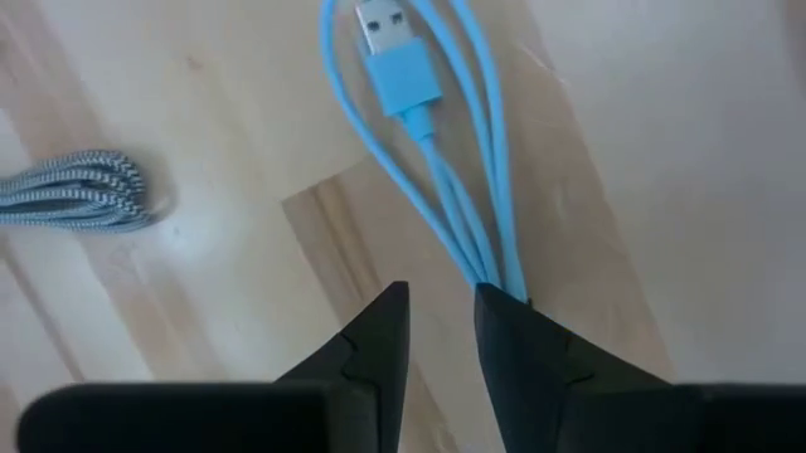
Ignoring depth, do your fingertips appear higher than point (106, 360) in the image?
yes
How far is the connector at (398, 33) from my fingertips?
6.9 centimeters
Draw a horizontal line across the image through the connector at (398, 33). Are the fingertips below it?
yes
